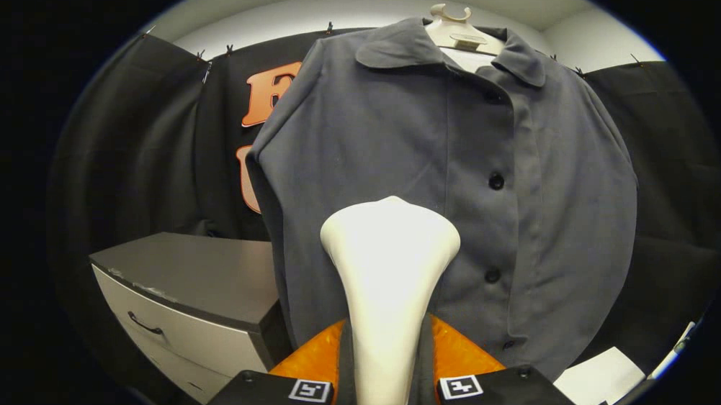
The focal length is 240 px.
Question: Can you measure the garment steamer located at (x=388, y=292) to the grey shirt located at (x=439, y=170)? Measure in m.
Answer: 0.126 m

Question: How much farther into the scene does the spot at (x=525, y=314) lie than the garment steamer located at (x=388, y=292)? Measure in m.
Answer: 0.048 m

Question: the depth at the grey shirt located at (x=439, y=170)? Measure in m.
Answer: 0.194 m

